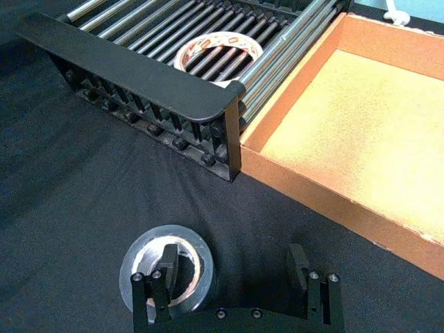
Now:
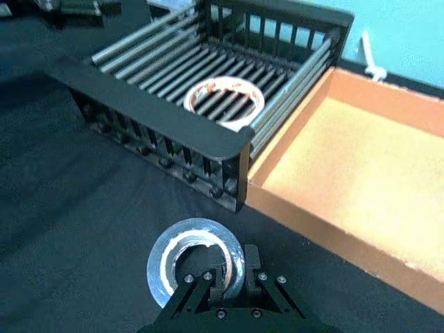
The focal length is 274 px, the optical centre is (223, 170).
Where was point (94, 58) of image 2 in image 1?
[70, 16]
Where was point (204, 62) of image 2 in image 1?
[199, 17]
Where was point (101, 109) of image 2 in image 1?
[84, 74]
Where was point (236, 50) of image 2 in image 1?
[234, 2]
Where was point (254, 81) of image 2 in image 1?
[254, 35]
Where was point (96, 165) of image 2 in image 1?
[83, 135]
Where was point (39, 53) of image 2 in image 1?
[24, 17]
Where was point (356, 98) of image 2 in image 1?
[371, 49]
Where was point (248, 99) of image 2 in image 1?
[247, 55]
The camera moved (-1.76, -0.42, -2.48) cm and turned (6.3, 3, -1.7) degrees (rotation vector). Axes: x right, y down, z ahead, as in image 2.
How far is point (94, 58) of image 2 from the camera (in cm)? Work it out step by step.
Same point in image 1: (70, 16)
Lens distortion: small
Without the rotation = (70, 16) rotated by (-6.3, -3, 1.7) degrees = (64, 45)
Disparity in x = 64 − 94 = -30 px
Pixels from centre = 64 − 223 = -159 px
Depth = (focal length × move right − pixels from centre × move ahead) ÷ disparity = (274 × (-1.76) − (-159) × (-2.48)) ÷ (-30) = (-482.24 − 394.32) ÷ (-30) = -876.56 ÷ (-30) = 29.2 cm
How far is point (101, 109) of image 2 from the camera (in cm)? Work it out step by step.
Same point in image 1: (84, 74)
Lens distortion: small
Without the rotation = (84, 74) rotated by (-6.3, -3, 1.7) degrees = (73, 100)
Disparity in x = 73 − 101 = -28 px
Pixels from centre = 73 − 223 = -150 px
Depth = (focal length × move right − pixels from centre × move ahead) ÷ disparity = (274 × (-1.76) − (-150) × (-2.48)) ÷ (-28) = (-482.24 − 372) ÷ (-28) = -854.24 ÷ (-28) = 30.5 cm
